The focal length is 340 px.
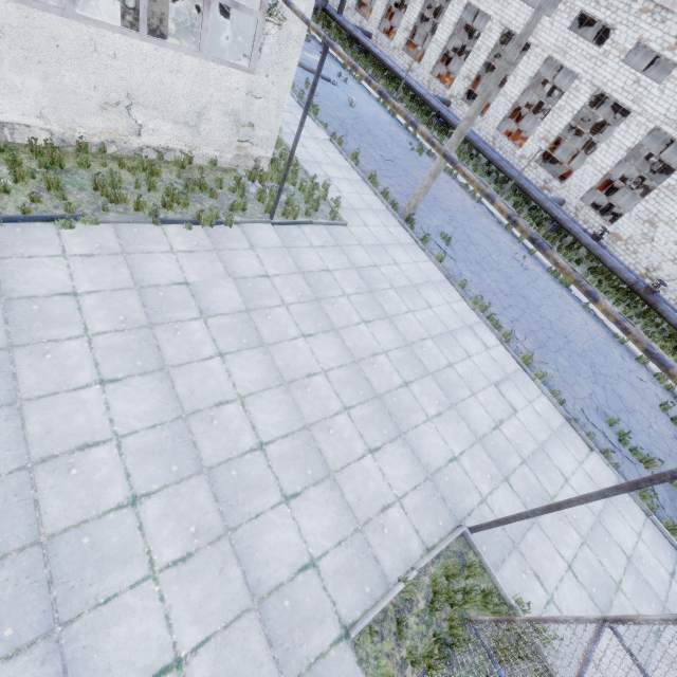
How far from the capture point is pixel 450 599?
5.64 meters

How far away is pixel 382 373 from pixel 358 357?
731mm

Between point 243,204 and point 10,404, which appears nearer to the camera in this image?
point 10,404

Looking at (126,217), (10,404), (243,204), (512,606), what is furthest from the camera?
(243,204)

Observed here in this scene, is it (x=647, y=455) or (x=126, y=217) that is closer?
(x=126, y=217)

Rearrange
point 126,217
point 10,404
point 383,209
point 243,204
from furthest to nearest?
point 383,209
point 243,204
point 126,217
point 10,404

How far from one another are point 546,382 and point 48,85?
1548 cm

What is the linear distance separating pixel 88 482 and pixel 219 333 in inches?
131

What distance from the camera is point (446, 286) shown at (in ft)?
40.5

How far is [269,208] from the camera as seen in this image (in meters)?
10.3

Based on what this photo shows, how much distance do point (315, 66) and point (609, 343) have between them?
24420mm

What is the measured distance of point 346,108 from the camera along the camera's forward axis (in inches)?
790

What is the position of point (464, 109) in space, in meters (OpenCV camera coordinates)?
(10.84, -19.64, 29.03)

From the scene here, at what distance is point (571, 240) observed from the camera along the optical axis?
23.6m

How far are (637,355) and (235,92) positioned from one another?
19.6 m

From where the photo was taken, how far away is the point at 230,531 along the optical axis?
5.09 meters

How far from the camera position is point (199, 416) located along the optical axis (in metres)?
5.91

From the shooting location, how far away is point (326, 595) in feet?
16.8

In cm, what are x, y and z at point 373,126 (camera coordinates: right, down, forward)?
(212, -1268, 2023)

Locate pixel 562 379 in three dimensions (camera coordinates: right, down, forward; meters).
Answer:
(7.81, 1.42, 11.82)

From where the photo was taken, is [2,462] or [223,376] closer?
[2,462]

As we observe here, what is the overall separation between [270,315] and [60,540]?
16.9 ft

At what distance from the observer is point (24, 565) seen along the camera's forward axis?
4.03 m
